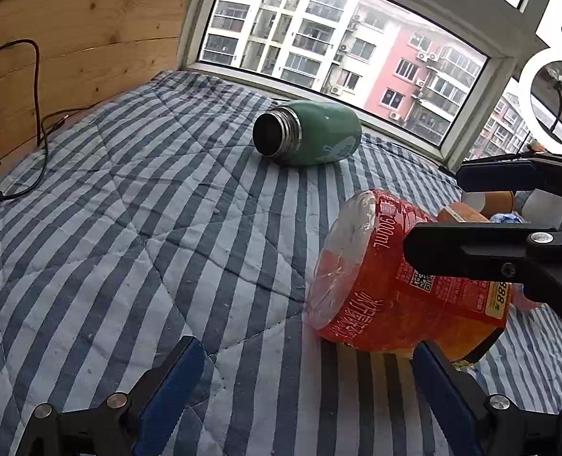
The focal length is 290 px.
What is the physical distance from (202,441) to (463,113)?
774mm

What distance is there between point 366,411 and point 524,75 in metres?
0.72

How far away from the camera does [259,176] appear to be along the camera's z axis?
0.927 feet

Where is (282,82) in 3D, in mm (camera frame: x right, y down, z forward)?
(-3, -350, 646)

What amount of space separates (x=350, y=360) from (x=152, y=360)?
0.355 feet

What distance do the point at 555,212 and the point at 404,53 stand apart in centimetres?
56.8

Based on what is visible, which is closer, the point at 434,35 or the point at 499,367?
the point at 499,367

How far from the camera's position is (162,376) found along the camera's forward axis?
8.1 cm

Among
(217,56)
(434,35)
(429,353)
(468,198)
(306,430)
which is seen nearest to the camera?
(429,353)

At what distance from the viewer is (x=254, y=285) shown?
0.18 m

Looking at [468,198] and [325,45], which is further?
[325,45]

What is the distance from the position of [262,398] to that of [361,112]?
66.9 cm

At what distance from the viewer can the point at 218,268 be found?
0.589 ft

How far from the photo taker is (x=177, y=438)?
99 millimetres

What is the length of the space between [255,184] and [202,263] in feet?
0.37

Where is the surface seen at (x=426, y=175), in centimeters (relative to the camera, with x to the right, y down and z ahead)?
(25.5, -9.9, 47.1)

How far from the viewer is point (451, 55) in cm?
52.3

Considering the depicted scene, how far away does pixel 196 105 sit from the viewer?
398 millimetres

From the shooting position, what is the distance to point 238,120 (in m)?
0.39

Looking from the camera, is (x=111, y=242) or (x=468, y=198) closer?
(x=111, y=242)

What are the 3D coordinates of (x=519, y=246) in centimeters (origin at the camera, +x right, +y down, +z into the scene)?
(7.0, 0.4, 6.6)

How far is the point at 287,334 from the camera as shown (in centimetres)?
15.8

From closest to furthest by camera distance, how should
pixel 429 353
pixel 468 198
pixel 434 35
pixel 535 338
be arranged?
pixel 429 353 < pixel 535 338 < pixel 468 198 < pixel 434 35
